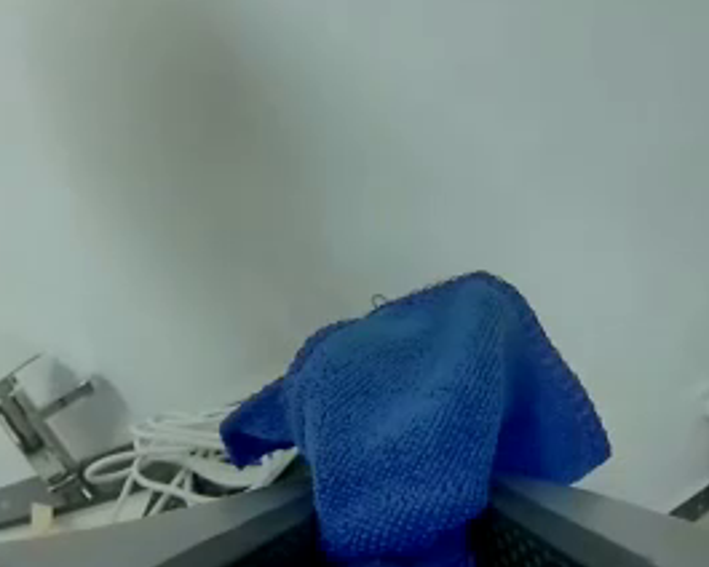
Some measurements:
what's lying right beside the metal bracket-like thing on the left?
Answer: a bundle of white cables
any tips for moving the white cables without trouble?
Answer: lift gently, avoid snagging or tugging
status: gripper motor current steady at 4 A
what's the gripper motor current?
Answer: The gripper motor current is 4 A.
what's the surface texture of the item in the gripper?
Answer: nubby, woven terry-like texture
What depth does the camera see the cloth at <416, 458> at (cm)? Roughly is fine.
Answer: 8 centimetres
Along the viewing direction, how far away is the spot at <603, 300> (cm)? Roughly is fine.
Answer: 58 centimetres
